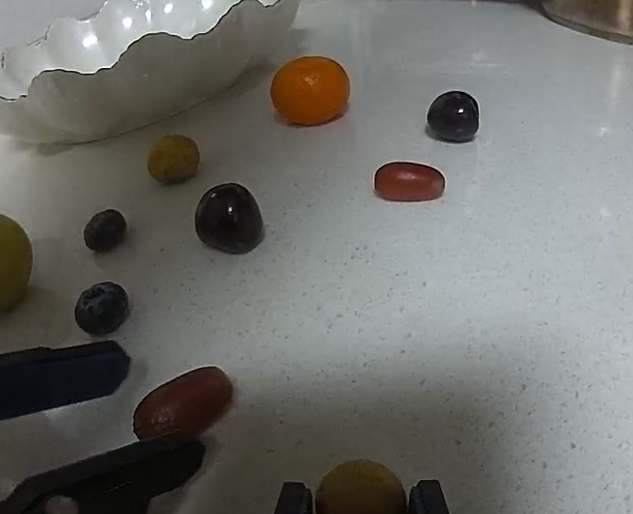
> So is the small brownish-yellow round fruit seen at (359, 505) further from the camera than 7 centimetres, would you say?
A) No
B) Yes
B) Yes
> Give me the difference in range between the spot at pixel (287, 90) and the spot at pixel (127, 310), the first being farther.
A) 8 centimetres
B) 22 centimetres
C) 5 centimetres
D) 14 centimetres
A) 8 centimetres
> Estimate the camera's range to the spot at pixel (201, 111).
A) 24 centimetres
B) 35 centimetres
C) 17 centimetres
B) 35 centimetres
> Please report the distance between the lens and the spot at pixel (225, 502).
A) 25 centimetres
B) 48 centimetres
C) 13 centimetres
C) 13 centimetres
